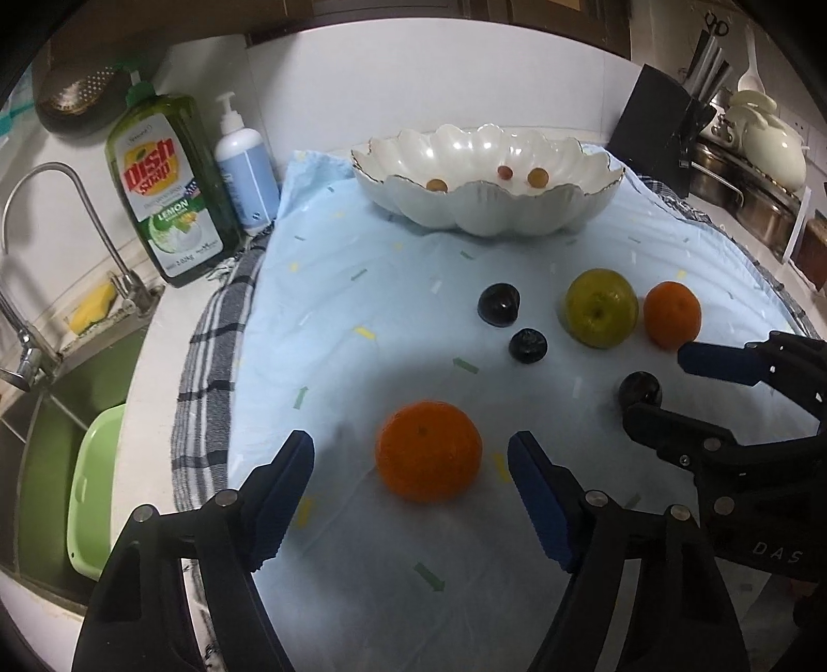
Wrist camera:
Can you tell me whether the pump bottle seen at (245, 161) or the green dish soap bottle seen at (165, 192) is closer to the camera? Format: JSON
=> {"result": "green dish soap bottle"}
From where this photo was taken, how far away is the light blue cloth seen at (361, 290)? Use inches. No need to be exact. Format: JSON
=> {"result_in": 9}
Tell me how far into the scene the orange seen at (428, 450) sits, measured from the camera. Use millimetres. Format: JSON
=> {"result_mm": 116}
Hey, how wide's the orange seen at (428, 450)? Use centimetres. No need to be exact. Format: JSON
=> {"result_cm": 4}
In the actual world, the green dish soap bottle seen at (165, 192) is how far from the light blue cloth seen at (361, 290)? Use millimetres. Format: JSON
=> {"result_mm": 237}
